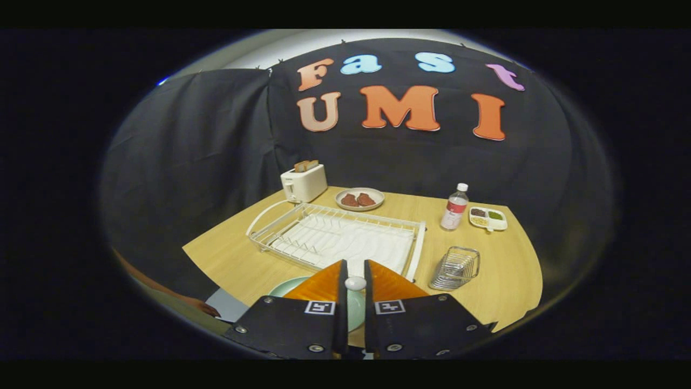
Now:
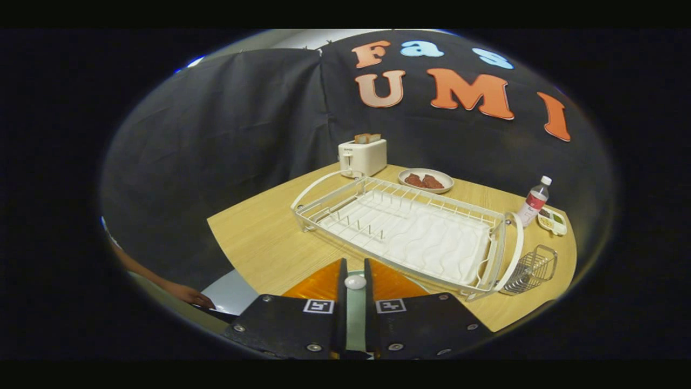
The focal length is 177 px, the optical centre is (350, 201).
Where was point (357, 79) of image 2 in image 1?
[299, 103]
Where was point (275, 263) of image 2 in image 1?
[241, 280]
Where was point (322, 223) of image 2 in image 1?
[273, 245]
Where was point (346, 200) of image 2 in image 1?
[290, 225]
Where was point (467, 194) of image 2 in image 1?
[398, 206]
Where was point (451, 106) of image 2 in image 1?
[380, 125]
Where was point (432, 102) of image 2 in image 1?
[363, 123]
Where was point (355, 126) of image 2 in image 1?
[299, 150]
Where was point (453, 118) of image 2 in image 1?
[383, 136]
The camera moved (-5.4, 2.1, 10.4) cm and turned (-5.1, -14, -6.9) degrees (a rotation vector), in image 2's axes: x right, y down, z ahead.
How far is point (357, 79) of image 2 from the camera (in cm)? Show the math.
In image 1: (299, 103)
Lens distortion: too large to triangulate
Depth ≈ 73.7 cm
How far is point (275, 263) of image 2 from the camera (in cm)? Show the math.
In image 1: (241, 280)
Lens distortion: too large to triangulate
Depth ≈ 34.6 cm
